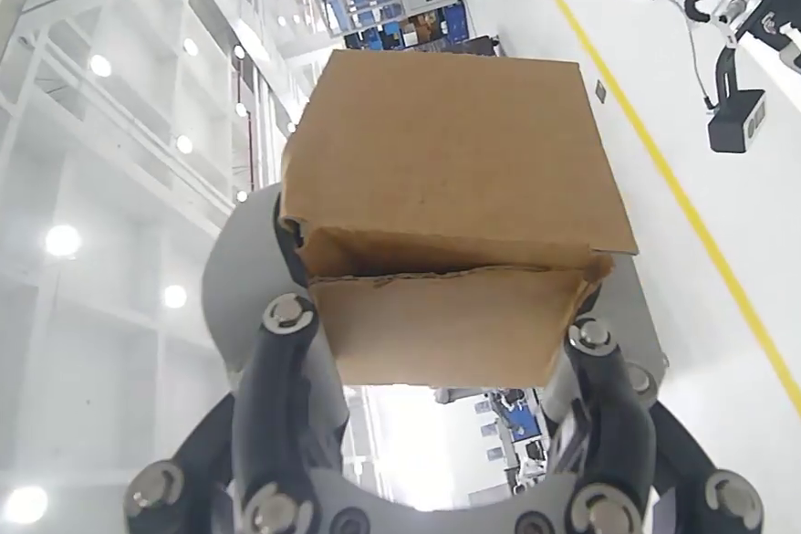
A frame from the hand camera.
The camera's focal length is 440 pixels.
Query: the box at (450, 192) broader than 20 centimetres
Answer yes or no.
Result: no
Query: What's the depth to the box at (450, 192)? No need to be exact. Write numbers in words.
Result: eleven centimetres
